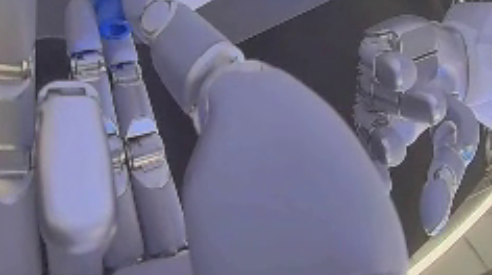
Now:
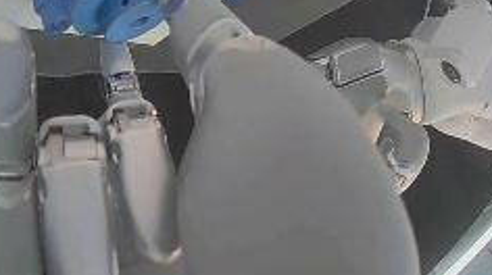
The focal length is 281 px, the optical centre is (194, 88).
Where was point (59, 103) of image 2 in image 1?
[60, 73]
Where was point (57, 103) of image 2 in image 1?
[58, 73]
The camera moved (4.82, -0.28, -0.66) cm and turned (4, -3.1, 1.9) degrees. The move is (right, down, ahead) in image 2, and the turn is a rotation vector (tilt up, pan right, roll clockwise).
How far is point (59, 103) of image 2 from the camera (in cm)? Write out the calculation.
Match in image 1: (60, 73)
Lens distortion: too large to triangulate
Depth by eye ≈ 61.8 cm
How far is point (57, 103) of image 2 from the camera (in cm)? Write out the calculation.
Match in image 1: (58, 73)
Lens distortion: too large to triangulate
Depth by eye ≈ 61.4 cm
